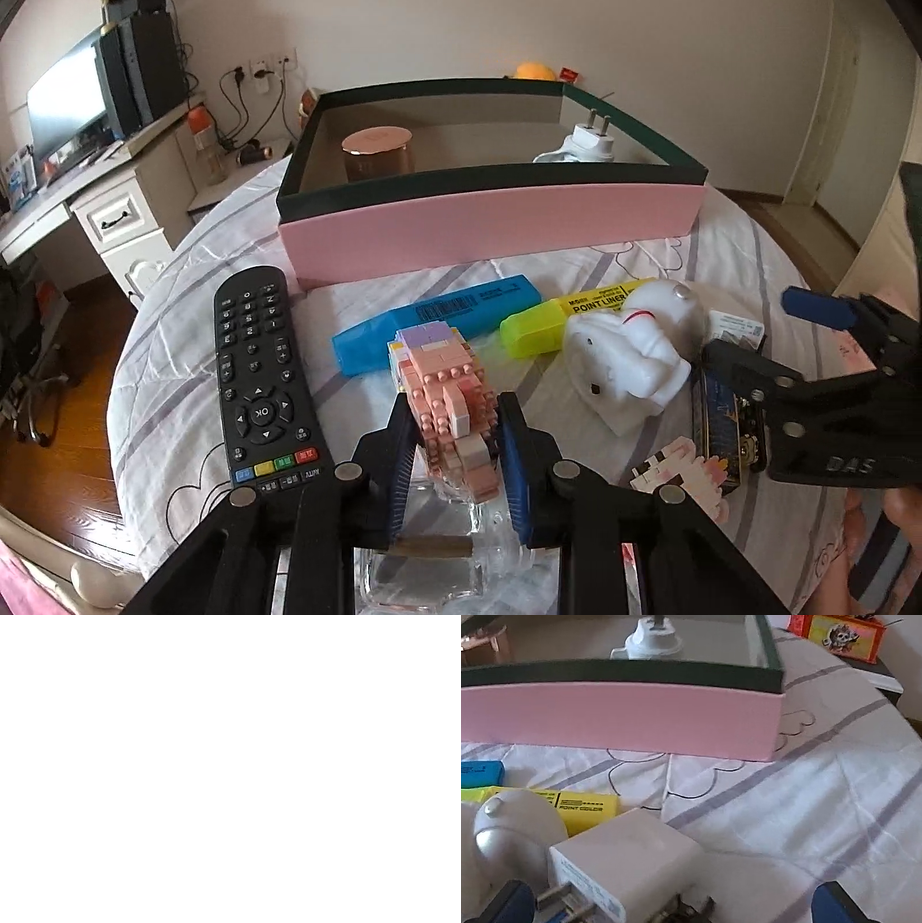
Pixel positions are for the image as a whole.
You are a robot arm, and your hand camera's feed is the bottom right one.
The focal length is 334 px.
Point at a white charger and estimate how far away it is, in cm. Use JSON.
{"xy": [623, 869], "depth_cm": 11.0}
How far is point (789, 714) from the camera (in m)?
0.22
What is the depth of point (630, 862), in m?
0.11
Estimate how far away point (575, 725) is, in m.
0.19
